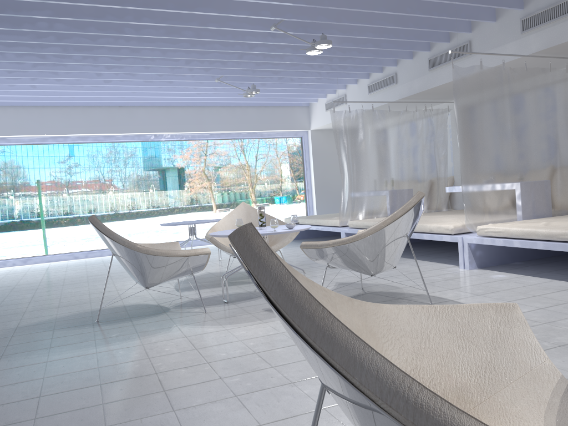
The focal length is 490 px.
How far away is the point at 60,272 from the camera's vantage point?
6496 mm

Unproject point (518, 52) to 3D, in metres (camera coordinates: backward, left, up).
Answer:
(-4.97, -2.37, 1.62)

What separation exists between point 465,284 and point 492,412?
2.91 m

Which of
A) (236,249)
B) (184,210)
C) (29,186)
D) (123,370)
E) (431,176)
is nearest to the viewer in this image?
(236,249)

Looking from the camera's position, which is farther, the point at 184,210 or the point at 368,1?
the point at 184,210

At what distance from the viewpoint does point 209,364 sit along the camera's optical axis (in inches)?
95.0

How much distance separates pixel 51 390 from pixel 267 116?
739 cm

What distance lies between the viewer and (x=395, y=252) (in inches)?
133

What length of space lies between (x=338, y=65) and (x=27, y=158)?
20.0 feet

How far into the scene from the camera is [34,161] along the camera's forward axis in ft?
30.2

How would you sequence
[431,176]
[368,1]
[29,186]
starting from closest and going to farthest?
[368,1]
[431,176]
[29,186]

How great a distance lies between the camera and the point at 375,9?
4.62m

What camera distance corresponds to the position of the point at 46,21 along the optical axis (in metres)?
4.49

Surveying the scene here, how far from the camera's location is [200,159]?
10415 millimetres

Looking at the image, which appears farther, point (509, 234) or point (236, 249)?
point (509, 234)

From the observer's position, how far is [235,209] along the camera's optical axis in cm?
520

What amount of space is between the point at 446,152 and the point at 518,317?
20.5ft

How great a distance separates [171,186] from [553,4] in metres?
7.54

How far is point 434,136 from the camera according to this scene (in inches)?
277

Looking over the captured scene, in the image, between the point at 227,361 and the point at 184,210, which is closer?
the point at 227,361

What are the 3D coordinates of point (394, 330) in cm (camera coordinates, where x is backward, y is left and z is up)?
(-123, -28, -29)

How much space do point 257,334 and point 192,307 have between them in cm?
101

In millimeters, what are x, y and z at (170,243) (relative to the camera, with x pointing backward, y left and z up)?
(-4145, 956, -259)
